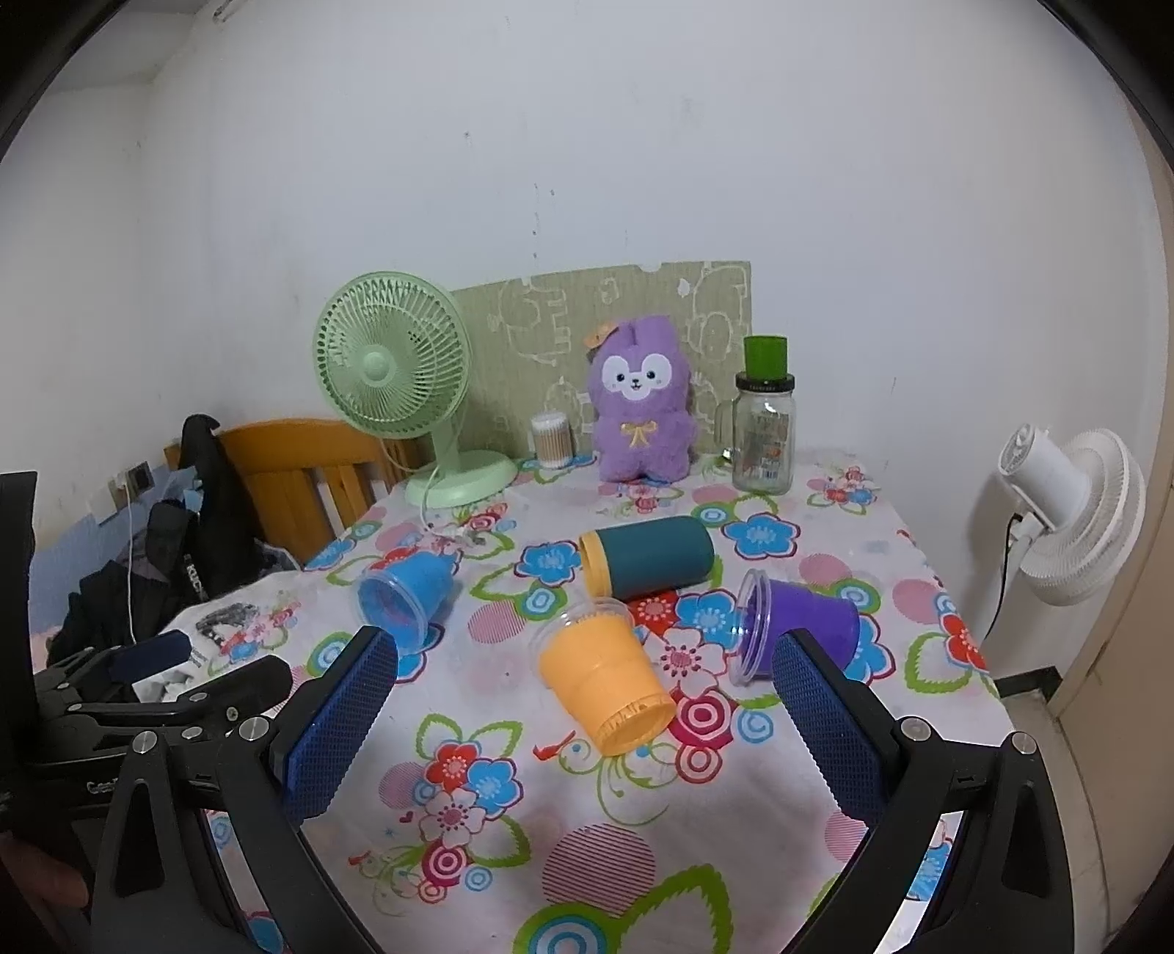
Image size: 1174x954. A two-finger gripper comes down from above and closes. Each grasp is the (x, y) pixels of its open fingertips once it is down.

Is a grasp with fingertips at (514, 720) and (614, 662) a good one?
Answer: No

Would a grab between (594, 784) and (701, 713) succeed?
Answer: No

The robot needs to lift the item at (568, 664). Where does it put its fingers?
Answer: [[553, 710], [663, 659]]

